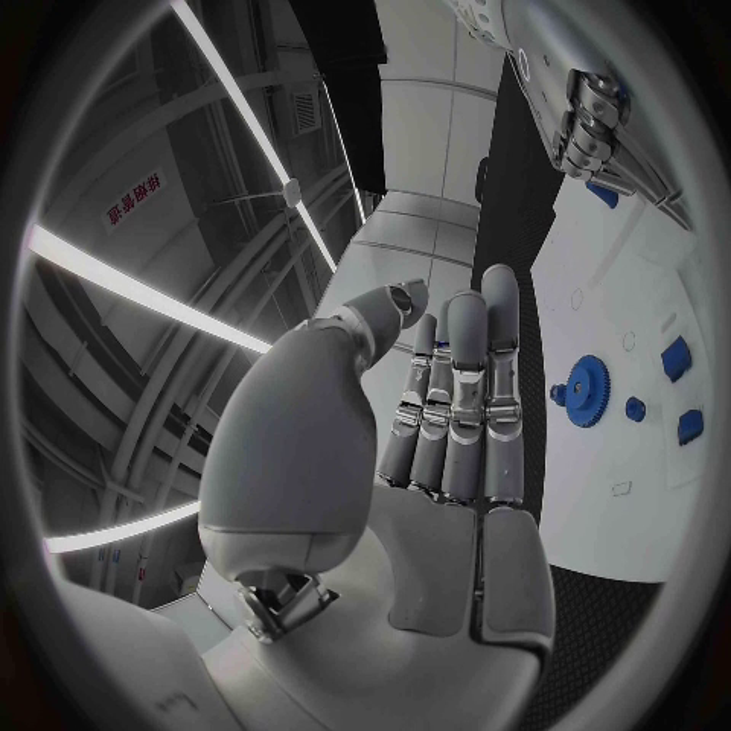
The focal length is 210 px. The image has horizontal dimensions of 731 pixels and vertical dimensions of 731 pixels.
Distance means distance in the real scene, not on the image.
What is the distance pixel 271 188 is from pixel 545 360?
118.19 inches

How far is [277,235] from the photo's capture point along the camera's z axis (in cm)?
206.6

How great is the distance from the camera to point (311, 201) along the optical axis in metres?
2.35

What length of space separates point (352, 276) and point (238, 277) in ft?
3.87

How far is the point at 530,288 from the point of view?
0.30 metres

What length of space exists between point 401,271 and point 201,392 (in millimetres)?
2058

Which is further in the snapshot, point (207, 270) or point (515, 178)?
point (207, 270)

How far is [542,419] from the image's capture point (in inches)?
8.57

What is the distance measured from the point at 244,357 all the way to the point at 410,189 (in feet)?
8.04

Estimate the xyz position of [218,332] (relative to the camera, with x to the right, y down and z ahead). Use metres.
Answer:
(-1.178, -0.209, 1.348)

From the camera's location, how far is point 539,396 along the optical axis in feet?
0.77

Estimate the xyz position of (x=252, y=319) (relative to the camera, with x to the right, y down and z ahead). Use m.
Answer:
(-1.236, -0.397, 1.941)

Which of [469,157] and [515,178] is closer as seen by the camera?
[515,178]

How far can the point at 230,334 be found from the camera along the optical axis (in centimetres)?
145.5

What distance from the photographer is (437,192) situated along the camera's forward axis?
5.917ft

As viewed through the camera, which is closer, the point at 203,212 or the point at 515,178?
the point at 515,178

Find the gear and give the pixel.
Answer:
(585, 390)

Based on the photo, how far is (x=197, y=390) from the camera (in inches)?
62.12
